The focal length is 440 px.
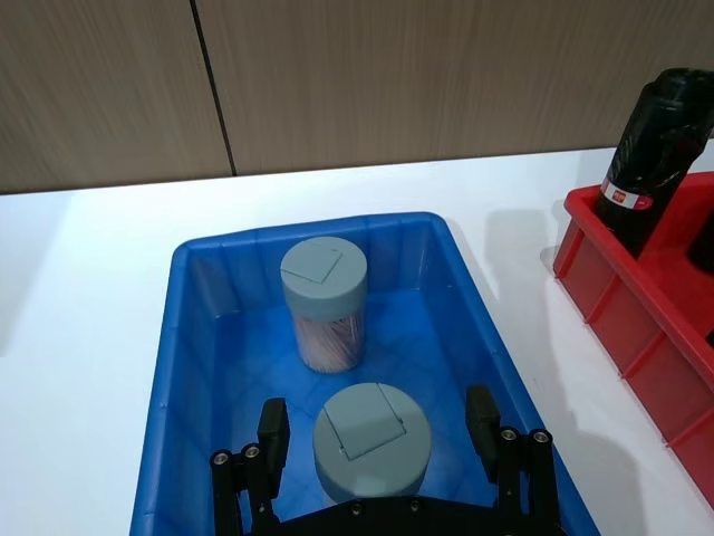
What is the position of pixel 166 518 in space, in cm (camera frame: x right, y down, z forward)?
(-7.8, 10.5, 17.8)

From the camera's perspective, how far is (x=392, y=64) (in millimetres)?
408

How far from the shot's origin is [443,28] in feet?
1.286

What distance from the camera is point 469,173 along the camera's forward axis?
1.545 feet

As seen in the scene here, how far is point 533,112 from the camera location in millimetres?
463

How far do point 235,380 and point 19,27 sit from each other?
328mm

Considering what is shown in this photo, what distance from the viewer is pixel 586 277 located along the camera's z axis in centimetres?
32.3

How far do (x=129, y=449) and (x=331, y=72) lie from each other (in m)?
0.342

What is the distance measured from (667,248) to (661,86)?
0.183 m

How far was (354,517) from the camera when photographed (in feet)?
0.441

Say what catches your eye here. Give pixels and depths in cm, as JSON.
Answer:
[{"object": "blue box", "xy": [198, 336], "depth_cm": 27.1}]

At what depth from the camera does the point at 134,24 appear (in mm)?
355

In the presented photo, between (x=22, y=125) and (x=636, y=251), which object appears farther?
(x=22, y=125)

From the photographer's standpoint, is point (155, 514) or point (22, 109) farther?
point (22, 109)

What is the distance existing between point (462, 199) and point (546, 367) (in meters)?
0.193

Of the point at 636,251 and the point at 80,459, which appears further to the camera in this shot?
the point at 636,251

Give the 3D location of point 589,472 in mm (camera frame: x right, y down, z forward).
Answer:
(137, 125, 257)

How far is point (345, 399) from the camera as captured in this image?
193 millimetres
